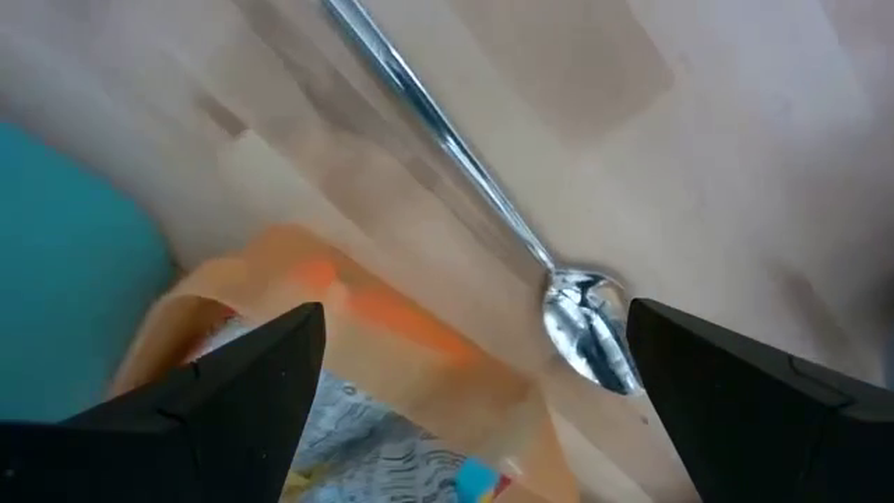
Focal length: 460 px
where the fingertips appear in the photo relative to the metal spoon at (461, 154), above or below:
below
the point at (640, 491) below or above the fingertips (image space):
below
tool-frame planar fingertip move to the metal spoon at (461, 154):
left: 0.004 m / up: 0.028 m
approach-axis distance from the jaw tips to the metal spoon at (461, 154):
0.085 m
